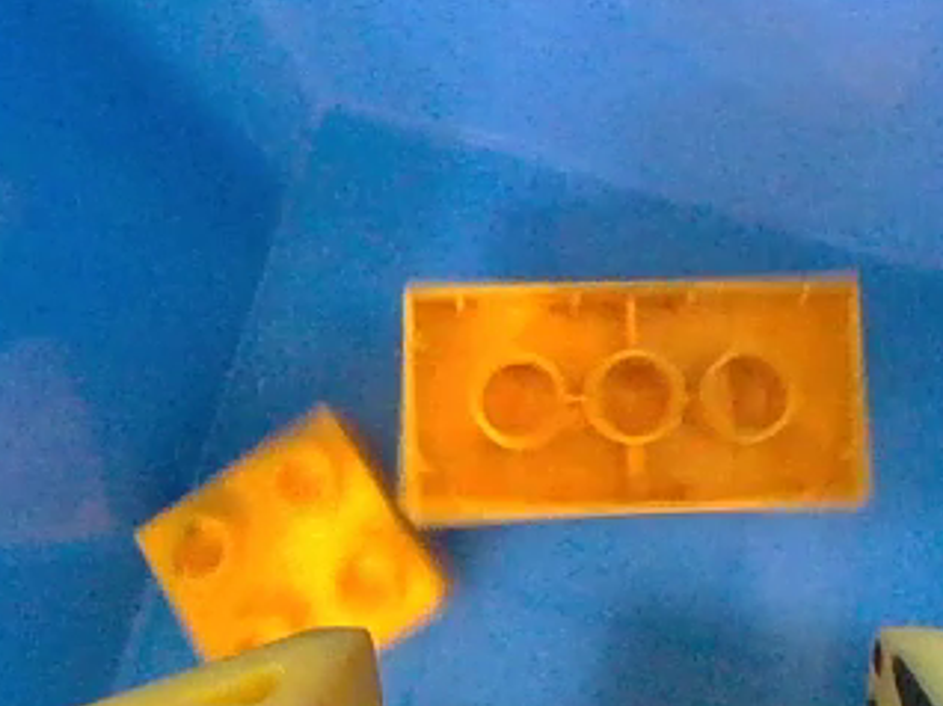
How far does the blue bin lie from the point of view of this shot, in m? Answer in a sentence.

Looking through the camera, the blue bin is about 0.108 m away.

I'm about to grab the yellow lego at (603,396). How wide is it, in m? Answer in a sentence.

The width of the yellow lego at (603,396) is 0.030 m.

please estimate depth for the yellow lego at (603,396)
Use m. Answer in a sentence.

The scene depth at the yellow lego at (603,396) is 0.156 m.

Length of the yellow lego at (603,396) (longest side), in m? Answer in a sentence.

The actual length of the yellow lego at (603,396) is close to 0.061 m.

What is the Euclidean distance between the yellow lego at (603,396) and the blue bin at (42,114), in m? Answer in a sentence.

The yellow lego at (603,396) and the blue bin at (42,114) are 0.078 m apart.

